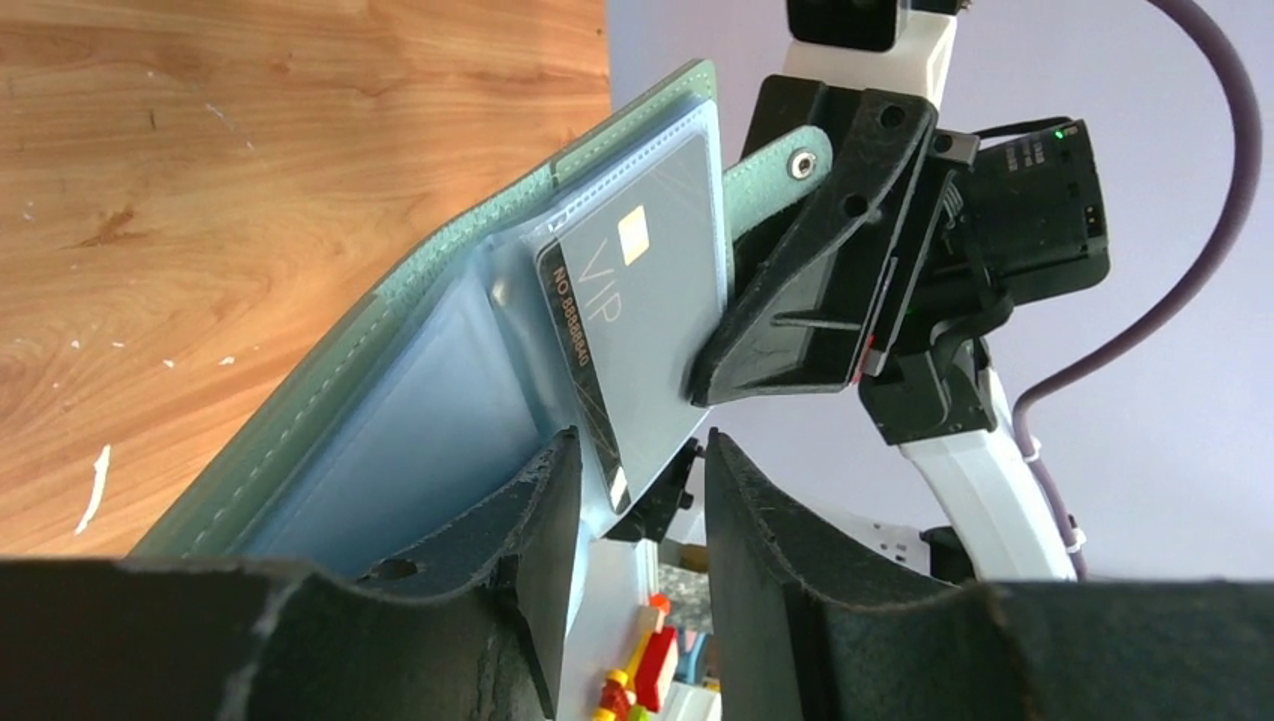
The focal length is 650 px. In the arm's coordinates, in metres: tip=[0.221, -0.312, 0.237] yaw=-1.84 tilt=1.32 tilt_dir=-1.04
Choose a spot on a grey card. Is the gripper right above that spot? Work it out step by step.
Grey card: at (630, 263)
Going straight down, the gripper lands at: (30, 380)
Offset right in the picture ≈ -0.001 m
Offset up in the picture ≈ 0.040 m
Picture right, in the arm's axes = (cos(yaw), sin(yaw)) = (cos(-1.84), sin(-1.84)) = (-0.266, -0.964)
Picture up, in the arm's axes = (-sin(yaw), cos(yaw)) = (0.964, -0.266)
Move = offset right × picture right + offset up × picture up = -0.001 × (-0.266, -0.964) + 0.040 × (0.964, -0.266) = (0.039, -0.010) m
New position = tip + move = (0.221, -0.312) + (0.039, -0.010) = (0.260, -0.322) m
Length of the move = √(0.039² + (-0.010)²) = 0.040 m
Lined up (within 0.02 m)? 0.040 ≥ 0.02, so no
